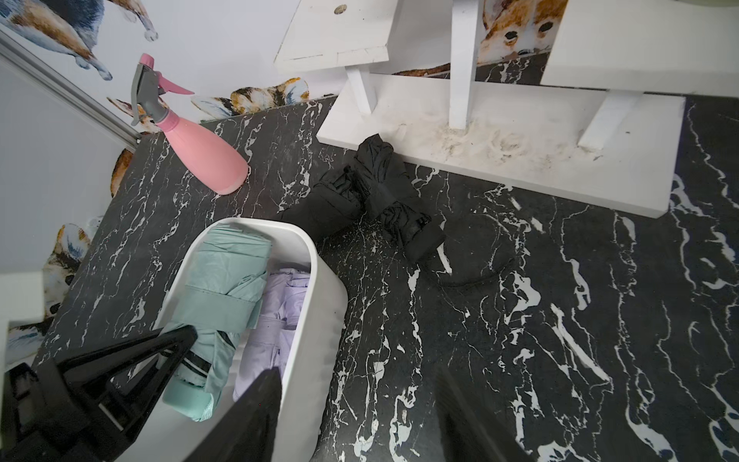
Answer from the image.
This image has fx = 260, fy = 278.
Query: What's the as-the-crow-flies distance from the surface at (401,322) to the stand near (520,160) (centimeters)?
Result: 25cm
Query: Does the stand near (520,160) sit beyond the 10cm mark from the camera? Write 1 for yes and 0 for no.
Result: 1
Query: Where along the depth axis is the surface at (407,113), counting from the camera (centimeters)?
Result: 43cm
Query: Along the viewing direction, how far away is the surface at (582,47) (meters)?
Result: 0.21m
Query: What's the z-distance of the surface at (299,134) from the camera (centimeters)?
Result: 51cm
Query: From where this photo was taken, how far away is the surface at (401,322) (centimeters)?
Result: 32cm
